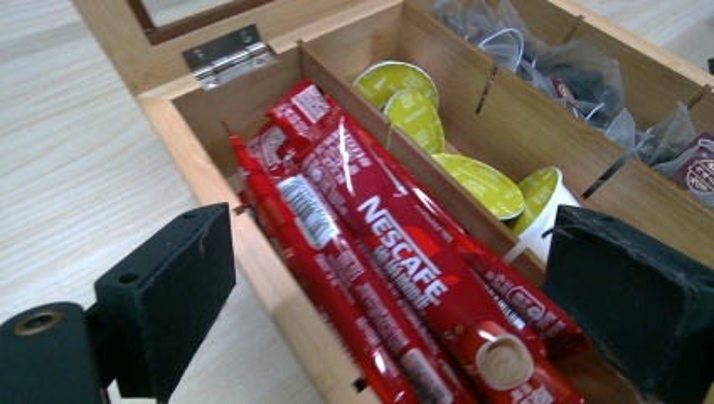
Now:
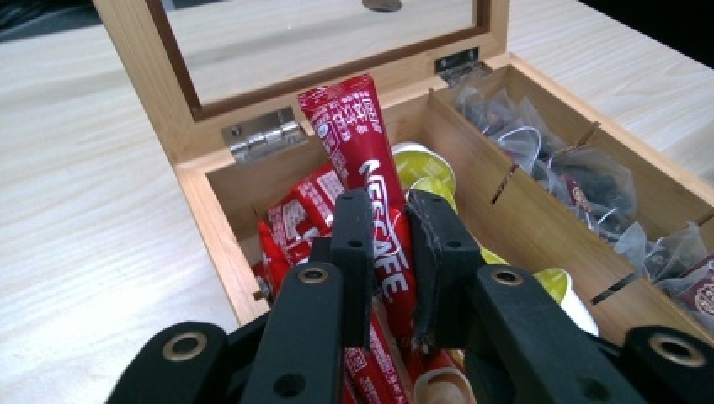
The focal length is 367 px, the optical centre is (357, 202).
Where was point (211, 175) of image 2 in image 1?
[177, 102]
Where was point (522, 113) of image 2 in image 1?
[502, 15]
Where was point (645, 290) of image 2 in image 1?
[637, 170]
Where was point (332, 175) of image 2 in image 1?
[308, 92]
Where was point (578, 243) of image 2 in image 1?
[567, 136]
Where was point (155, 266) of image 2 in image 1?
[137, 215]
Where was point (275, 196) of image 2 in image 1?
[251, 126]
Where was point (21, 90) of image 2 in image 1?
out of view
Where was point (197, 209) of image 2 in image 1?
[166, 135]
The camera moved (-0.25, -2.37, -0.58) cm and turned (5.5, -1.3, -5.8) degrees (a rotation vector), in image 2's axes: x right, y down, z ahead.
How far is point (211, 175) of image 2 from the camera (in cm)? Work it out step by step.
Match in image 1: (177, 102)
Lens distortion: small
With the camera's turn undone = (177, 102) rotated by (-5.5, 1.3, 5.8) degrees = (200, 123)
Shift in y = 123 - 175 = -52 px
Pixels from centre = 123 - 202 = -79 px
Depth = (focal length * move down - pixels from centre * move ahead) / shift = (367 * (-2.37) - (-79) * (-0.58)) / (-52) = (-869.79 - 45.82) / (-52) = -915.61 / (-52) = 17.6 cm
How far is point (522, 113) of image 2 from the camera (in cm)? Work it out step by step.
Match in image 1: (502, 15)
Lens distortion: small
With the camera's turn undone = (502, 15) rotated by (-5.5, 1.3, 5.8) degrees = (521, 71)
Shift in y = 71 - 113 = -42 px
Pixels from centre = 71 - 202 = -131 px
Depth = (focal length * move down - pixels from centre * move ahead) / shift = (367 * (-2.37) - (-131) * (-0.58)) / (-42) = (-869.79 - 75.98) / (-42) = -945.77 / (-42) = 22.5 cm
